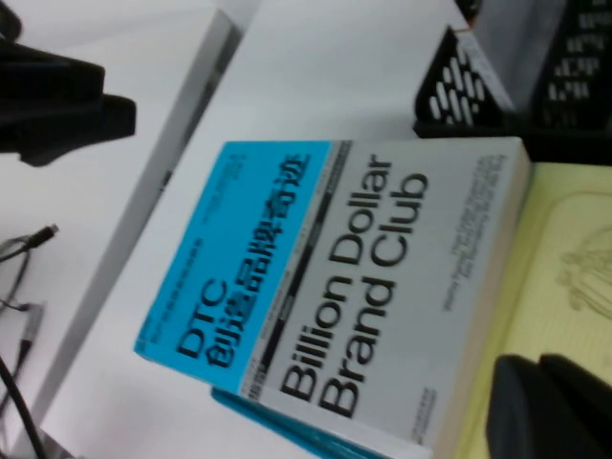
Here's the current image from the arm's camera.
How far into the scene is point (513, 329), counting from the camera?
approximately 282 mm
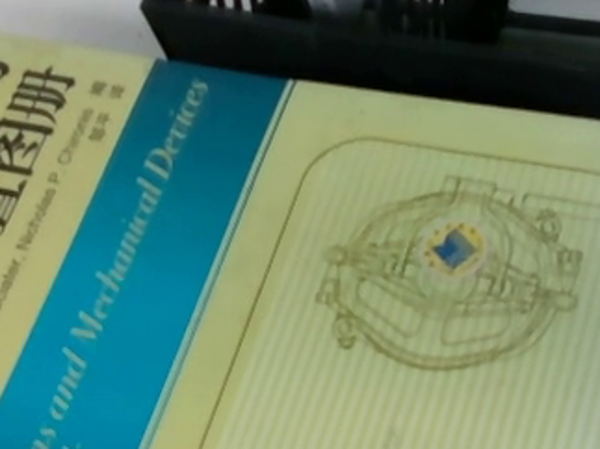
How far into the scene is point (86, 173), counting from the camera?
approximately 322 mm
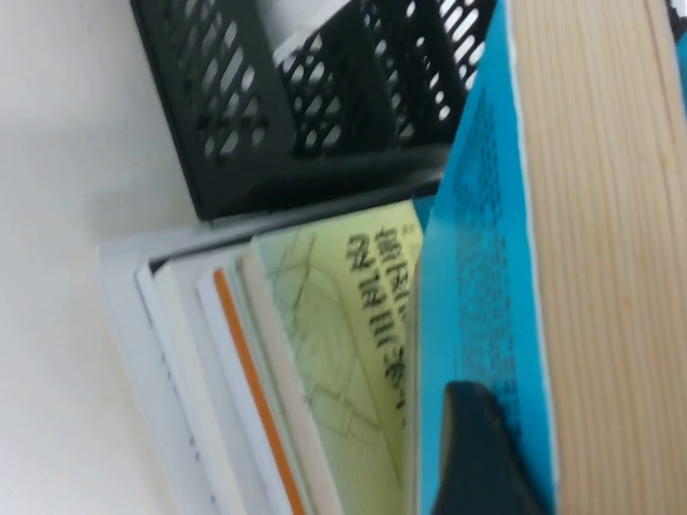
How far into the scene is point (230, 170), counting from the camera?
approximately 378 mm
